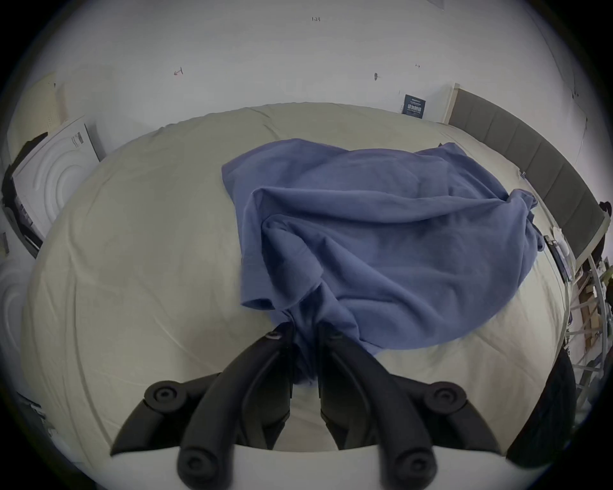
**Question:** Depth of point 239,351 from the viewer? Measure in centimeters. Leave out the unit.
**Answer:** 10.2

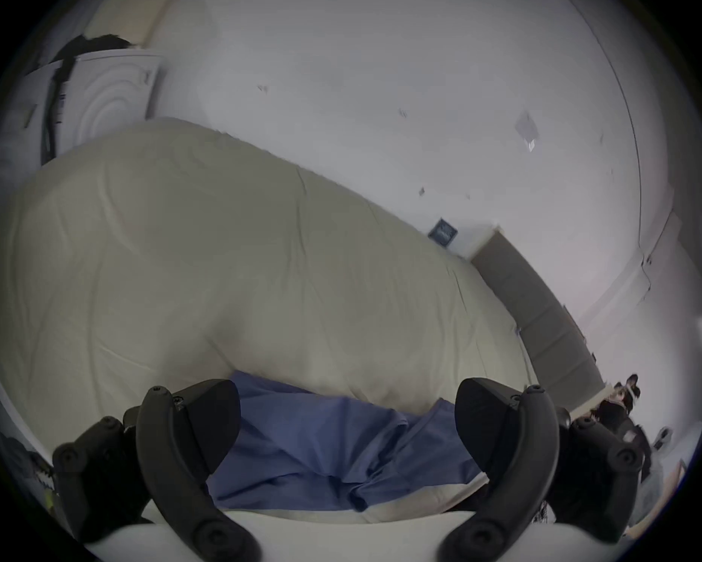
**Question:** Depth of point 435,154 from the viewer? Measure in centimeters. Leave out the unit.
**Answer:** 94.9

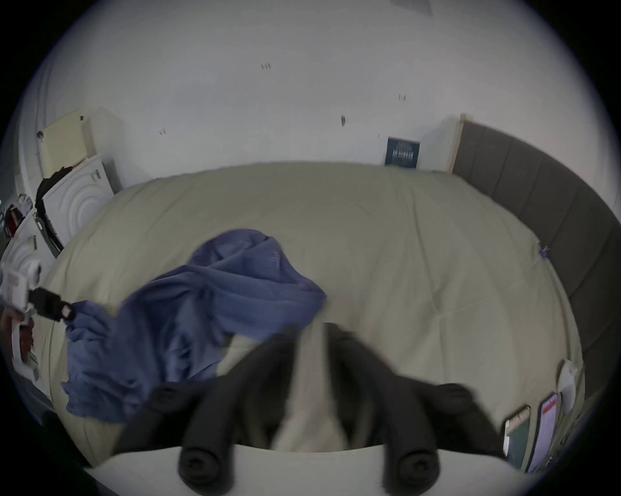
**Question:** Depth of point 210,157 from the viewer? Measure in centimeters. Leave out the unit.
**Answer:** 79.6

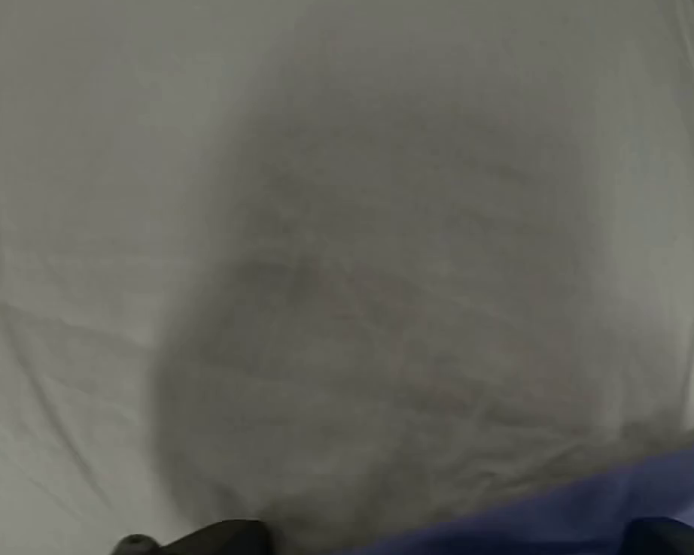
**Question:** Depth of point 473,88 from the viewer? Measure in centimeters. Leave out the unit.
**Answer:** 12.0

